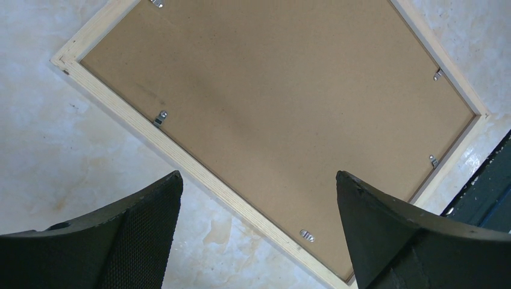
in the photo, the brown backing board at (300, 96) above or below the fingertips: above
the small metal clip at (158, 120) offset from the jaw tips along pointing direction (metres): 0.115
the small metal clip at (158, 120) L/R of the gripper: left
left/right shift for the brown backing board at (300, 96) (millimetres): right: 49
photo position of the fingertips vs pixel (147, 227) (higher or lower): higher
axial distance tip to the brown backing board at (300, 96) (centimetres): 16.2
